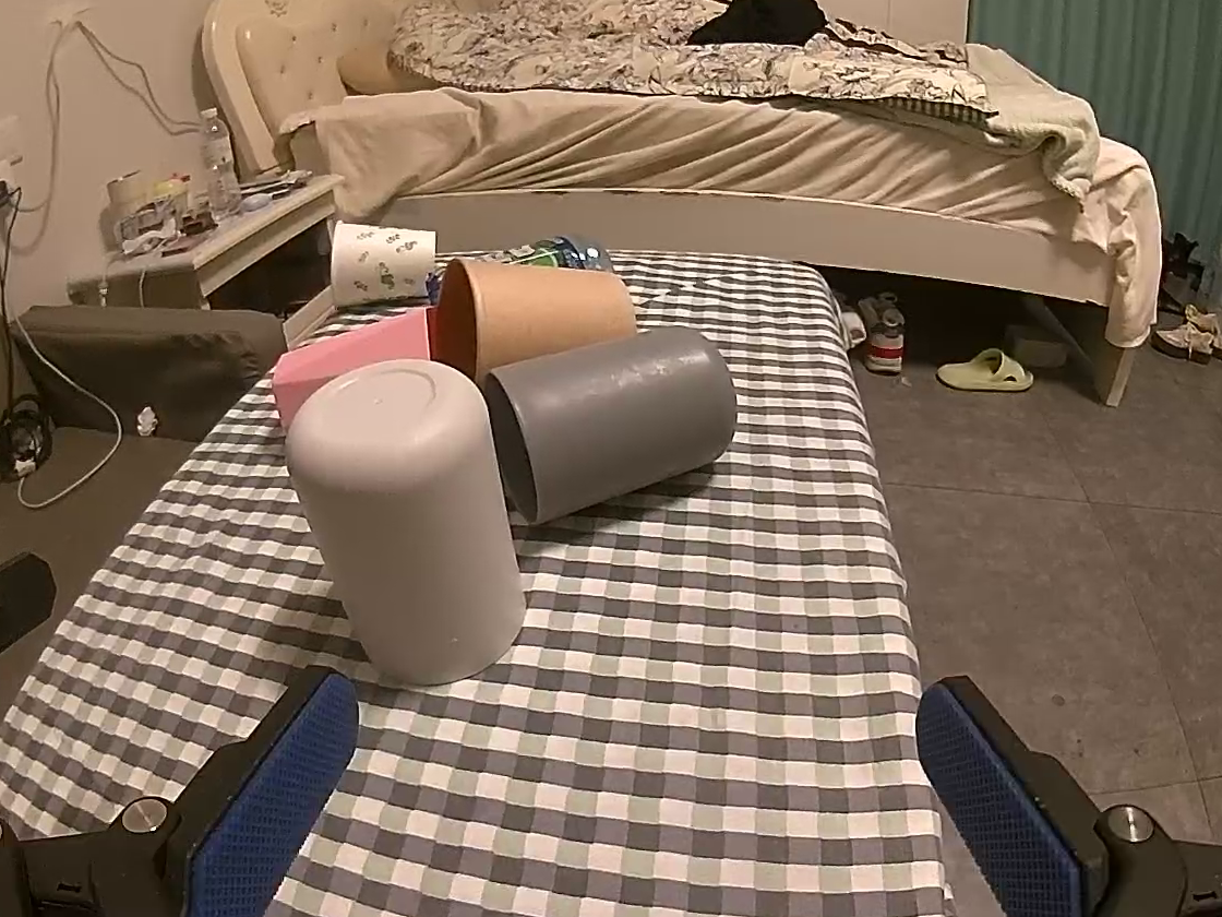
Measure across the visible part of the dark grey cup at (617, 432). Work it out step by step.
Physical size ~ 6.7 cm
Opposite edges: (591, 344), (634, 491)
Size in pixels = sqrt((634 - 591)**2 + (491 - 344)**2) = 153 px
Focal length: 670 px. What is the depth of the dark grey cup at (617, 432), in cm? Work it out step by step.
Distance from the camera = focal length * physical size / size in pixels = 670 * 6.7 / 153 = 29.3 cm
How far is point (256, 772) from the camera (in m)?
0.072
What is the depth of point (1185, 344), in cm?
155.4
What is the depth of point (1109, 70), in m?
1.990
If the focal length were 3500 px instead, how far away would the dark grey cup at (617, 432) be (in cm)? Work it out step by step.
Distance from the camera = focal length * physical size / size in pixels = 3500 * 6.7 / 153 = 153.3 cm
